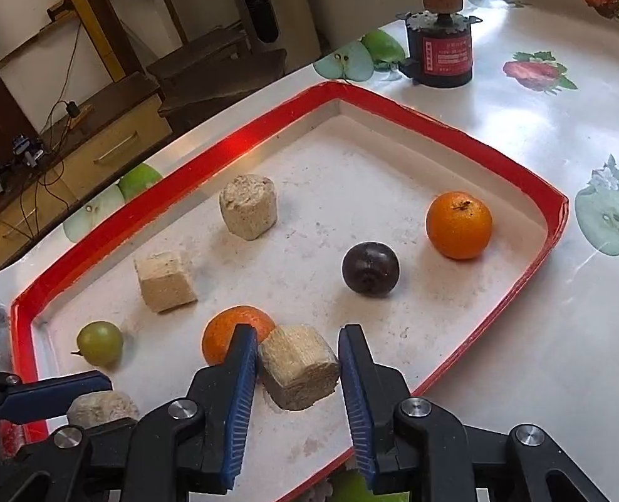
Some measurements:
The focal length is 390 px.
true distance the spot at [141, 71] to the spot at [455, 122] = 191.8 cm.
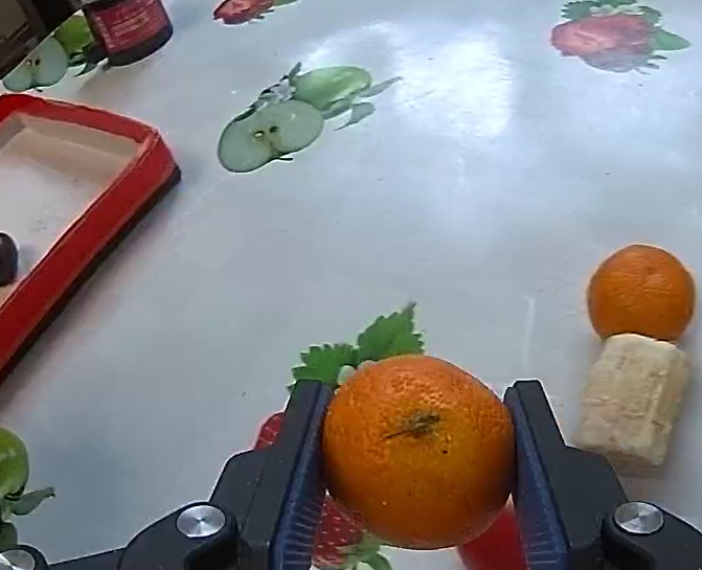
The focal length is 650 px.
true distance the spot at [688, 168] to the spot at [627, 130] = 3.6 cm.
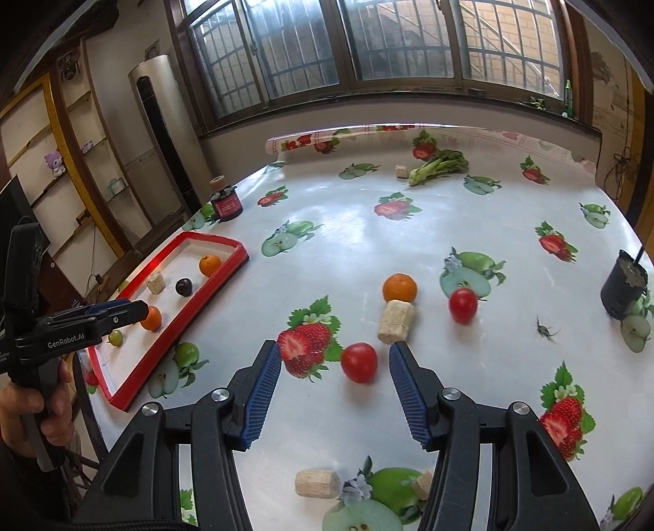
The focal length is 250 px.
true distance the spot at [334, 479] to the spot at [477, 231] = 33.7 cm.
